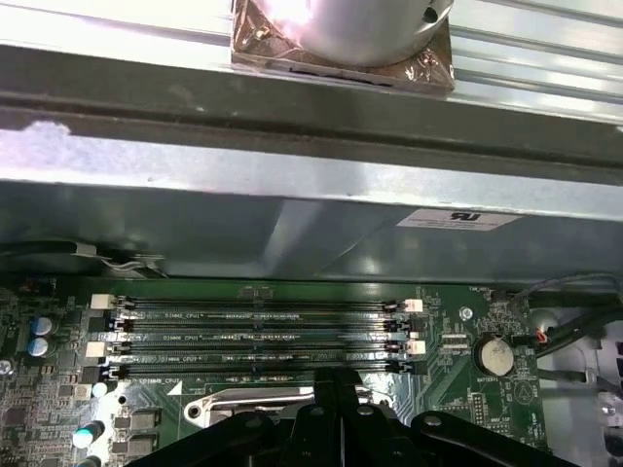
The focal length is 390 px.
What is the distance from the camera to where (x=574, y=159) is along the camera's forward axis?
0.07 m

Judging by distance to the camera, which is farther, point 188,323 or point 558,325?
point 558,325

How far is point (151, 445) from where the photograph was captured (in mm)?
168

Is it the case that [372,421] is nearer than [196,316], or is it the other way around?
[372,421]

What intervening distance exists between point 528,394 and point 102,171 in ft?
0.80

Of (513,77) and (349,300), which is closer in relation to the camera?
(349,300)

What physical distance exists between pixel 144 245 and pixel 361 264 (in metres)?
0.09

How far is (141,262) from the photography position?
0.17m

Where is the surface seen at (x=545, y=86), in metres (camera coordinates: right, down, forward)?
(0.190, -0.122, 0.308)

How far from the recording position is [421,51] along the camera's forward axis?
275 mm

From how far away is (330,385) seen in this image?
5.50 inches

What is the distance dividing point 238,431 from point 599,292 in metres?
0.26

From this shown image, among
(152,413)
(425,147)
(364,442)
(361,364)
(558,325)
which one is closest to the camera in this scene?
(425,147)

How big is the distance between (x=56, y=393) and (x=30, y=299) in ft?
0.15

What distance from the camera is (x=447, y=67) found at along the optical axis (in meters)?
0.28

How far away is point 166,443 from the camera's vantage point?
0.17 m

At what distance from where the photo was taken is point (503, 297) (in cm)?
22.7

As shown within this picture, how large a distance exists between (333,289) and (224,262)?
5.8 cm

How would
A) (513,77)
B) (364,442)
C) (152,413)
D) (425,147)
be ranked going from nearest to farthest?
(425,147) < (364,442) < (152,413) < (513,77)

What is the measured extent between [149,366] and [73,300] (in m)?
0.05

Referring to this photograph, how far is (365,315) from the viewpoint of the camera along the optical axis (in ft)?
0.67

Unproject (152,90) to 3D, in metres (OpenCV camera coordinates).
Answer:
(-0.022, -0.020, 0.053)

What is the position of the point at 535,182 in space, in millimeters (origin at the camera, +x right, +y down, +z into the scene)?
(39, -9, 65)
